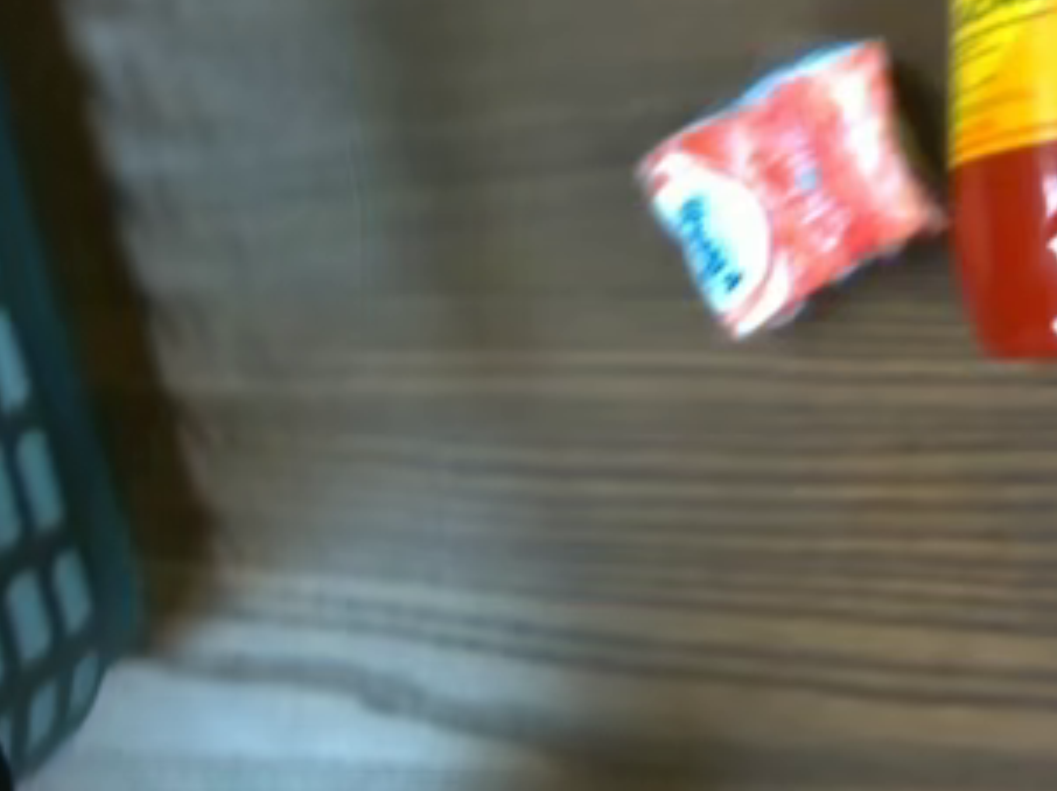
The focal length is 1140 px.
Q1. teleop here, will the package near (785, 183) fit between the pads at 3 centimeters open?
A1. no

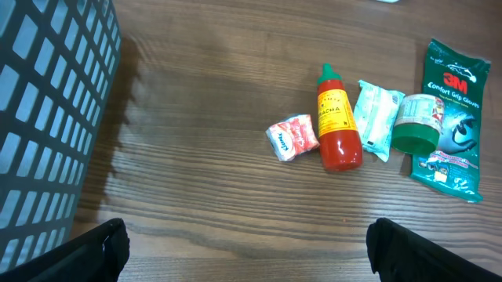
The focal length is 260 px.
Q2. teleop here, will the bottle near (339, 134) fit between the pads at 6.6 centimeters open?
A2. yes

